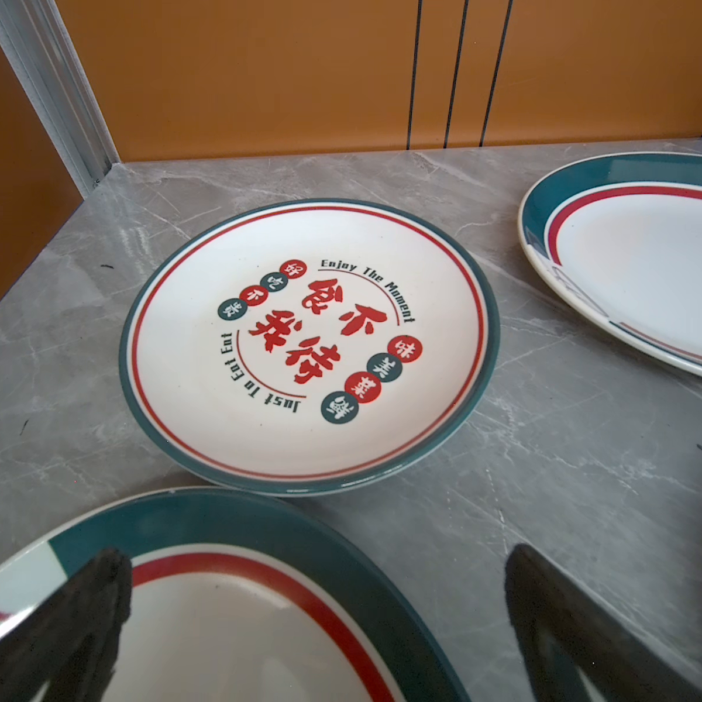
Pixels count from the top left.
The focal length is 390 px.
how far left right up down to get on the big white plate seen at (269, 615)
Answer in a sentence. Lining up the fingers on the big white plate seen at (269, 615) means moving them 0.015 m to the left and 0.057 m down.
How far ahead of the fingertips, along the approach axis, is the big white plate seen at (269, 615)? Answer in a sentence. The fingertips would draw level with the big white plate seen at (269, 615) after a forward move of 0.024 m.
